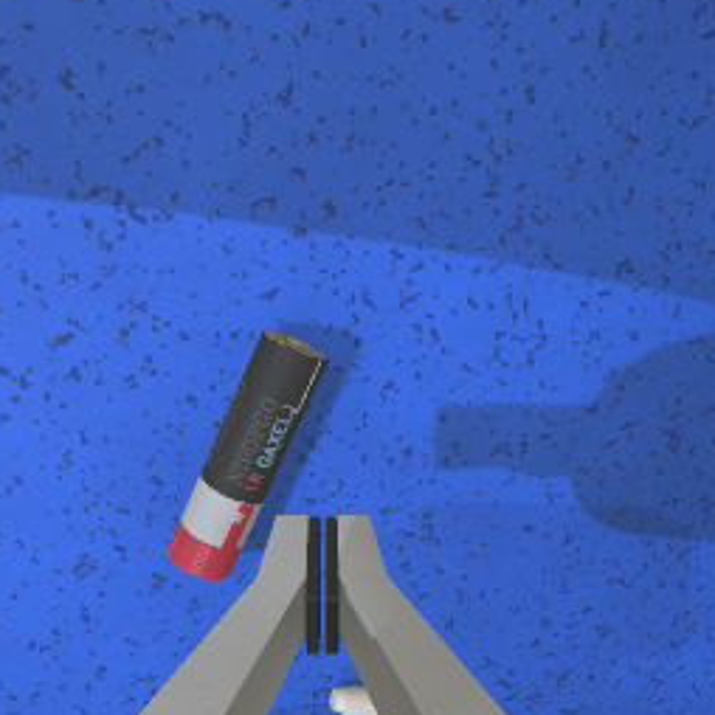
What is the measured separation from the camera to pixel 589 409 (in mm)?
204

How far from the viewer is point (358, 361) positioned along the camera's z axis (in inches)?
7.19

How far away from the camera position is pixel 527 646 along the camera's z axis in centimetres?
21.9

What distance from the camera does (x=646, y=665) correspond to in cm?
23.4

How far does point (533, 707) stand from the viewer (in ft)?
0.74

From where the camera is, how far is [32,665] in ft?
0.58

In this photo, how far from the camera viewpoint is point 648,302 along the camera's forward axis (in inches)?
7.89

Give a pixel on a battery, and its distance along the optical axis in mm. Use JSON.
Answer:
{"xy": [246, 454], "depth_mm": 161}
